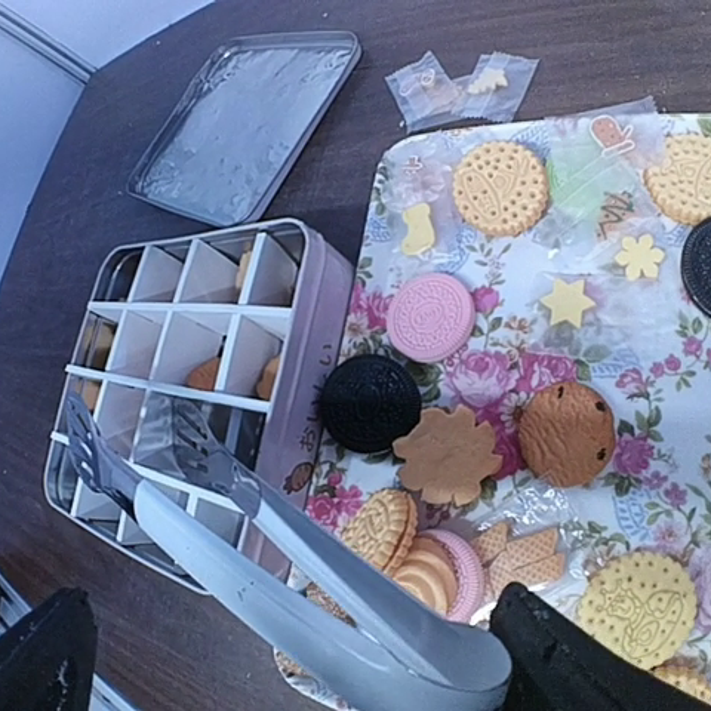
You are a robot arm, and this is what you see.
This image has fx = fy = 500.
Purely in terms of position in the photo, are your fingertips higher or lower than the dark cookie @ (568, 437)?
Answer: lower
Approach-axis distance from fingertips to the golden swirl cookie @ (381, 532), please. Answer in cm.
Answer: 8.0 cm
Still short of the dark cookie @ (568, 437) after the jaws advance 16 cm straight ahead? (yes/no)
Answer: no
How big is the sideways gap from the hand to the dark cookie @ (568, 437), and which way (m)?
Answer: right 0.112 m
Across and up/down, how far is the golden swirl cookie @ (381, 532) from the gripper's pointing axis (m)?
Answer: right 0.037 m and down 0.053 m
